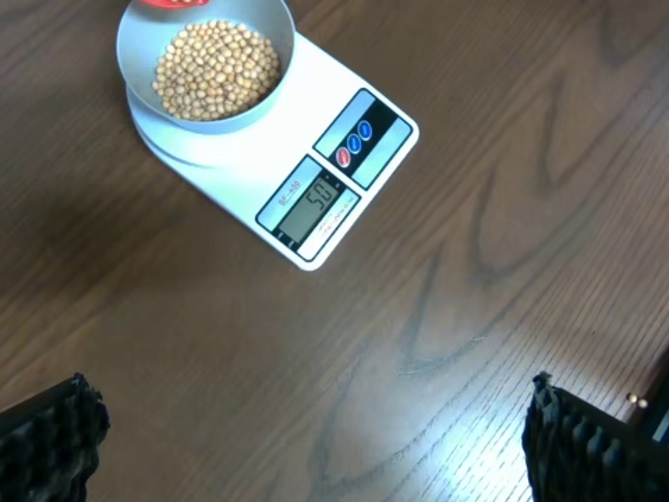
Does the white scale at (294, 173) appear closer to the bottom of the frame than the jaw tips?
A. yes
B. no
B
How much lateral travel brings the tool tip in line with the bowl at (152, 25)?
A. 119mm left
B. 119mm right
A
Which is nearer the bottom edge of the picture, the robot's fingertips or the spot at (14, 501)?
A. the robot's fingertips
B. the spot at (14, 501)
B
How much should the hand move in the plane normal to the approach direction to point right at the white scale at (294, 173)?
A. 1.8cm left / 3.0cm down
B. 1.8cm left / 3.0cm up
A
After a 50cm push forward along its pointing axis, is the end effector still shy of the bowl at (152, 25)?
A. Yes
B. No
B
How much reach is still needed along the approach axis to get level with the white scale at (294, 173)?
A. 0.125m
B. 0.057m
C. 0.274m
C
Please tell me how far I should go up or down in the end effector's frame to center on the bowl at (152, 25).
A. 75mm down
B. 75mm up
B
